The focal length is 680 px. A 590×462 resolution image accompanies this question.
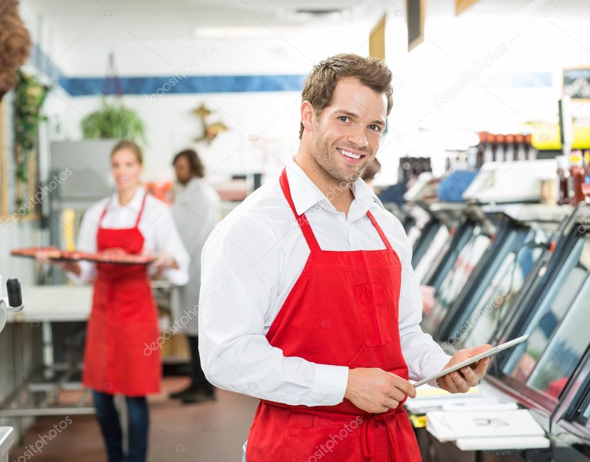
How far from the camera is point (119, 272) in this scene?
3852 millimetres

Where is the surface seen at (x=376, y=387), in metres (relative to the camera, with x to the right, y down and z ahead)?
(0.19, 0.36, 1.56)

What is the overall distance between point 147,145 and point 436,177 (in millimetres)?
4645

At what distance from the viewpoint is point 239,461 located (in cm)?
420

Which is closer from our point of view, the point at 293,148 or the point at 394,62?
the point at 394,62

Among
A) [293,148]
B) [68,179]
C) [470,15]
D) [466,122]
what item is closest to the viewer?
[470,15]

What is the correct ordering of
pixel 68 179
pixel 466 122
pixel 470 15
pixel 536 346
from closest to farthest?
pixel 536 346 < pixel 470 15 < pixel 466 122 < pixel 68 179

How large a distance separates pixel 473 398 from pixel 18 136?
479 cm

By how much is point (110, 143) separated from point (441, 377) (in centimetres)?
531

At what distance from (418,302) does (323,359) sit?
42 centimetres

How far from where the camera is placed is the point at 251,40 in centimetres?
901

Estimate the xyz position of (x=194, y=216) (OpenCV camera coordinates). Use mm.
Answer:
(-860, -126, 5844)

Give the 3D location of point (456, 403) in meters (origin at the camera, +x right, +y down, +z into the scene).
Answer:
(0.57, 0.60, 2.38)

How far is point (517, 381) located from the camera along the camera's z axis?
2531 mm

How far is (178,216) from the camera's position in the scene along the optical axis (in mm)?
5938

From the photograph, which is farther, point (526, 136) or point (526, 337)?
point (526, 136)

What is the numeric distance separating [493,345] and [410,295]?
3.26ft

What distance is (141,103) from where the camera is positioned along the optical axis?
29.1ft

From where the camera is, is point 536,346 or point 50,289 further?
point 50,289

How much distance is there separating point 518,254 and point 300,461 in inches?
73.3

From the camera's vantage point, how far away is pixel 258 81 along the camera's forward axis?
9141 mm

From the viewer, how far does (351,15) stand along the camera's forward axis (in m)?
5.95

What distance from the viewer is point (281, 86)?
9.16 metres
